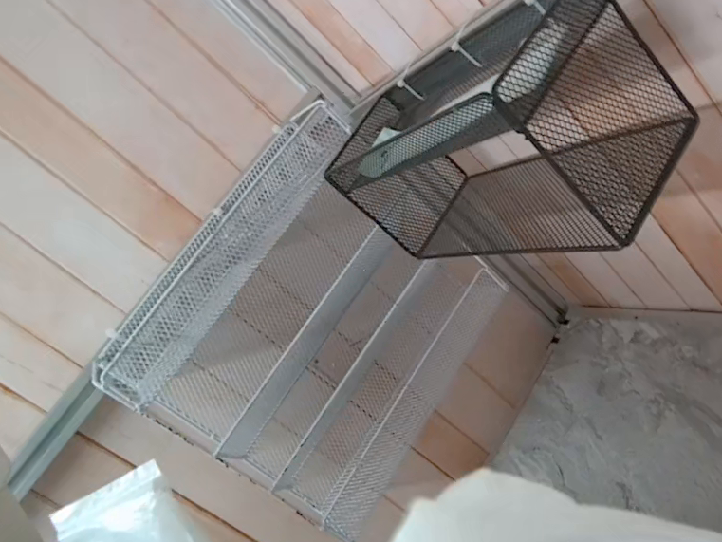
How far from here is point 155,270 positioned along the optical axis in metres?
0.753

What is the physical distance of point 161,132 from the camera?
0.759 metres

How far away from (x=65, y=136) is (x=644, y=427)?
668 mm

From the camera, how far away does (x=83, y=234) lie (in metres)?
0.734

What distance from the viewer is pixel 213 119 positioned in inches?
30.49

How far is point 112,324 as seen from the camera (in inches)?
29.05

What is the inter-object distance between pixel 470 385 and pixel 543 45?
0.541 m

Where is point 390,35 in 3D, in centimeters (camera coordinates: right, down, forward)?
(3.5, -22.7, 65.8)

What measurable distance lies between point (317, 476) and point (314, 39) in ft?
1.516

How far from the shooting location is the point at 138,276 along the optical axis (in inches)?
29.43

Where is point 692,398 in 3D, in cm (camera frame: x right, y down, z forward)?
(33.1, 11.9, 58.6)

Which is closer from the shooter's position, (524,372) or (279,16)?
(279,16)

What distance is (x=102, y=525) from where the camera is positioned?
0.953 ft

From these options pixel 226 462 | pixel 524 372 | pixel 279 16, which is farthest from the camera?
pixel 524 372

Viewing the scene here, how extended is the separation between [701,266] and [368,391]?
382mm

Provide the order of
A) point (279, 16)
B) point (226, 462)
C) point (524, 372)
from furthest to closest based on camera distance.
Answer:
point (524, 372), point (279, 16), point (226, 462)

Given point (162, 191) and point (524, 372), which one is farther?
point (524, 372)

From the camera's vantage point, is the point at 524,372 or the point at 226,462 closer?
the point at 226,462

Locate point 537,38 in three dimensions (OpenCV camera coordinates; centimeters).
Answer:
(10.7, -13.0, 36.6)

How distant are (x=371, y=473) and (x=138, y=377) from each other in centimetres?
25.6

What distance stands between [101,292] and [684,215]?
0.603 meters

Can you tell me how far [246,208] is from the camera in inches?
27.75

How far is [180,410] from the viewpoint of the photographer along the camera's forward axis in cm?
70.1
